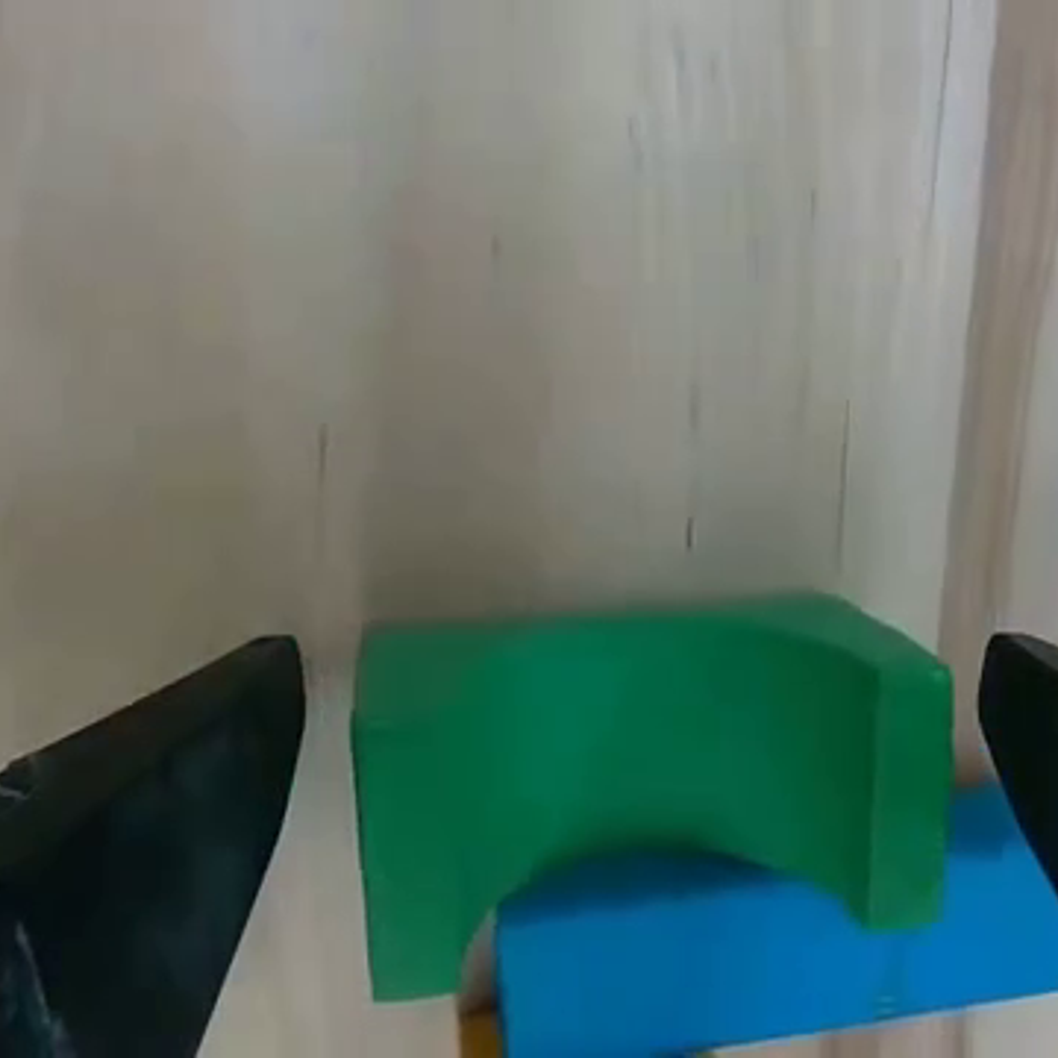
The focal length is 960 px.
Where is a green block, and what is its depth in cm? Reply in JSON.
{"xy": [727, 730], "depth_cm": 11.0}
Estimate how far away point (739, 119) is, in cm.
11.0
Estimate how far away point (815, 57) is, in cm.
11.0
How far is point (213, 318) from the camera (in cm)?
10.4
